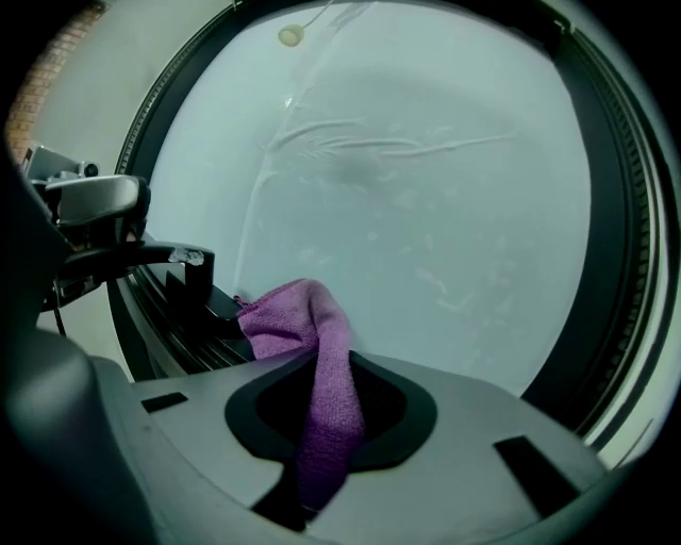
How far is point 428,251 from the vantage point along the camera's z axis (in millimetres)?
121

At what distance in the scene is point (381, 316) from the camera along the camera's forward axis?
0.447 ft

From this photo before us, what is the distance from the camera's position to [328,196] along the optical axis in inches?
5.21

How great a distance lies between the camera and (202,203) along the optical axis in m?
0.17

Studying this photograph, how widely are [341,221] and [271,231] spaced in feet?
0.23

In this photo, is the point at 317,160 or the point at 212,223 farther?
the point at 212,223

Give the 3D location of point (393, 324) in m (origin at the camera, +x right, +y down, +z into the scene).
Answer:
(0.046, 0.047, 0.135)

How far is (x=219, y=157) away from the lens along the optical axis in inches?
6.05

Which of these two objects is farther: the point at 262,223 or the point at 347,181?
the point at 262,223

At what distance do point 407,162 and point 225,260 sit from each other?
0.22m

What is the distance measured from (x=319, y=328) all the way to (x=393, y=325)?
66 mm

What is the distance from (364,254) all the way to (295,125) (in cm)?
15.3

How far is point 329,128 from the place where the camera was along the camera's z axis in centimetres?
12.3

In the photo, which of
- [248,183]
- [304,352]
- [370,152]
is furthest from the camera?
[248,183]

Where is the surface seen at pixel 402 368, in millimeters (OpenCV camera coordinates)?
(32, 51, 73)

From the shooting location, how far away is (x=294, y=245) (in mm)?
145

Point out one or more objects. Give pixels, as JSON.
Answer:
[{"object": "purple cloth", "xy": [319, 346]}]

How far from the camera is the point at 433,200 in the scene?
114 millimetres
